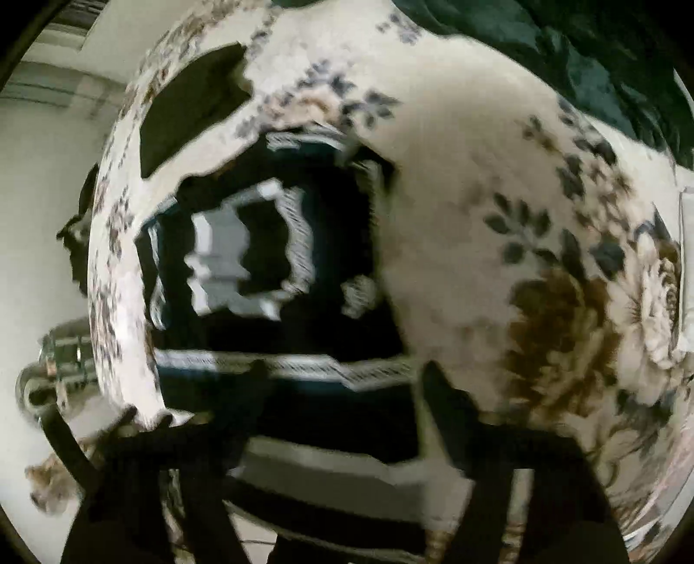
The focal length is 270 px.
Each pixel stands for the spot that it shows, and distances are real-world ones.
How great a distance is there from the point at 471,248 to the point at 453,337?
9.0cm

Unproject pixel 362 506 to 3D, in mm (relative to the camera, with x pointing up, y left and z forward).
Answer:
(-297, -15, 289)

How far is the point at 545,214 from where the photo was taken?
20.7 centimetres

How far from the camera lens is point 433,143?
0.785 ft

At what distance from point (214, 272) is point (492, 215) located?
35.8cm

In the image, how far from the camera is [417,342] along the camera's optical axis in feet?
0.85

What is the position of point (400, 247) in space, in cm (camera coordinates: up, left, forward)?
(4.8, -4.9, 26.5)

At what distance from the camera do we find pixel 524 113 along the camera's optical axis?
0.20 meters

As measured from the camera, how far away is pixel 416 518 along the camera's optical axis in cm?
26.2

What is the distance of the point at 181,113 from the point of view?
1.110ft

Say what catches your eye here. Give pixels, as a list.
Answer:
- dark green cloth (586, 65)

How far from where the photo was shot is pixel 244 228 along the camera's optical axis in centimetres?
32.5

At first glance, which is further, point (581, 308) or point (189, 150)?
point (189, 150)

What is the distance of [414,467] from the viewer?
0.865 ft

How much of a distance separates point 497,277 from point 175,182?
0.54 m

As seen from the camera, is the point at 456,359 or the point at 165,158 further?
the point at 165,158

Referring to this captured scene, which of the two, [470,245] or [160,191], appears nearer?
[470,245]

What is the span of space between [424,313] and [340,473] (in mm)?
239
